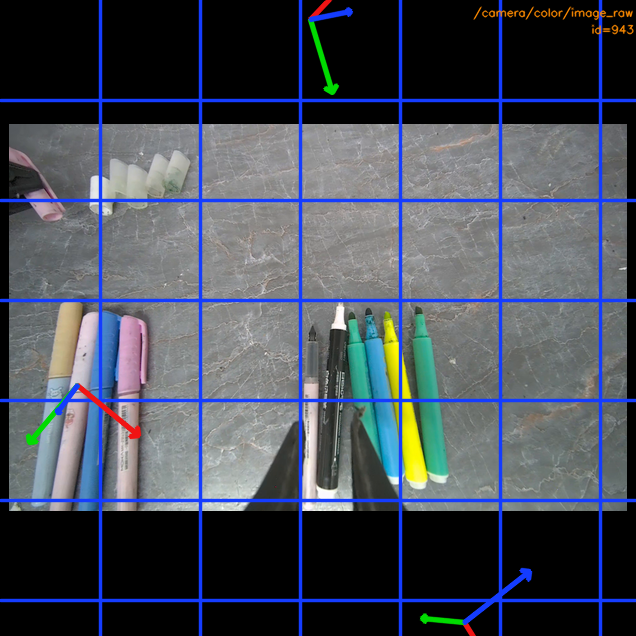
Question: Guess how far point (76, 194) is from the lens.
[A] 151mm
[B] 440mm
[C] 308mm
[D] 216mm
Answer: D

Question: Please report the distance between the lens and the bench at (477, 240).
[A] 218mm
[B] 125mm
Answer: A

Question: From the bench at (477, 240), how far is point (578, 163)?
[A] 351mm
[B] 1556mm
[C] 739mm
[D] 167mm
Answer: D

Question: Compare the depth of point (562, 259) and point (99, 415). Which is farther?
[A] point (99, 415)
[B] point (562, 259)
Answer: B

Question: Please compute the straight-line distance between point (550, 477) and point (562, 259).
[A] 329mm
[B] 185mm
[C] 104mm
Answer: B

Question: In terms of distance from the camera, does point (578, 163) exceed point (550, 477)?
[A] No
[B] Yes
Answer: B

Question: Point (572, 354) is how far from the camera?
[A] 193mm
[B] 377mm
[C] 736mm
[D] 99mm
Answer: A

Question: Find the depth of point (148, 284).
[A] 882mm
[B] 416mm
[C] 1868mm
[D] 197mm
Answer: D

